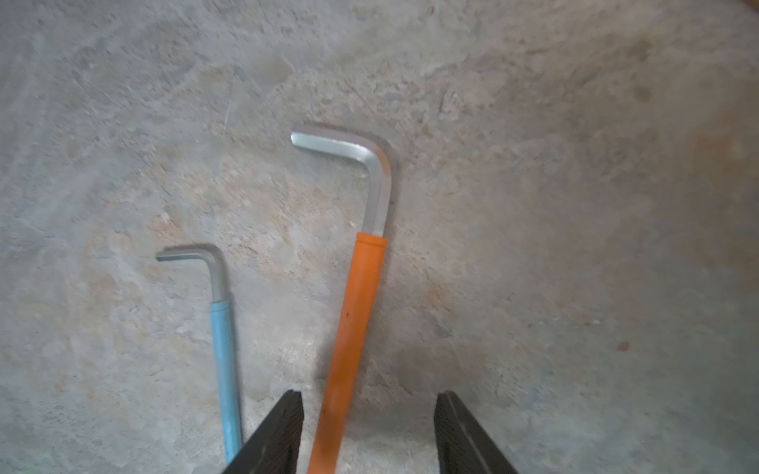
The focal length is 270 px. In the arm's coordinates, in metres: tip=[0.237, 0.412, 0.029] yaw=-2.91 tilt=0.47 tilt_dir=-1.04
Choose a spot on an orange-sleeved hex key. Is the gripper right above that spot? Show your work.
Orange-sleeved hex key: at (357, 320)
Where the gripper would land: (376, 380)
Gap right in the image ≈ -0.005 m
Gap up in the image ≈ 0.025 m
Image right, in the arm's axes = (cos(yaw), sin(yaw)) = (cos(-2.91), sin(-2.91)) = (-0.973, -0.230)
Image up, in the arm's axes = (-sin(yaw), cos(yaw)) = (0.230, -0.973)
Move = gap right · image right + gap up · image up = -0.005 · (-0.973, -0.230) + 0.025 · (0.230, -0.973) = (0.011, -0.023) m
Goal = tip + move = (0.237, 0.412) + (0.011, -0.023) = (0.248, 0.389) m
Distance to move = √(0.011² + (-0.023)²) = 0.025 m
Lined up (within 0.02 m)? 0.025 ≥ 0.02, so no
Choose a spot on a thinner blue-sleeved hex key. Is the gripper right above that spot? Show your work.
Thinner blue-sleeved hex key: at (224, 353)
Where the gripper would land: (376, 380)
Gap right in the image ≈ -0.064 m
Gap up in the image ≈ 0.008 m
Image right, in the arm's axes = (cos(yaw), sin(yaw)) = (cos(-2.91), sin(-2.91)) = (-0.973, -0.230)
Image up, in the arm's axes = (-sin(yaw), cos(yaw)) = (0.230, -0.973)
Move = gap right · image right + gap up · image up = -0.064 · (-0.973, -0.230) + 0.008 · (0.230, -0.973) = (0.064, 0.007) m
Goal = tip + move = (0.237, 0.412) + (0.064, 0.007) = (0.301, 0.419) m
Distance to move = √(0.064² + 0.007²) = 0.064 m
Lined up (within 0.02 m)? 0.064 ≥ 0.02, so no
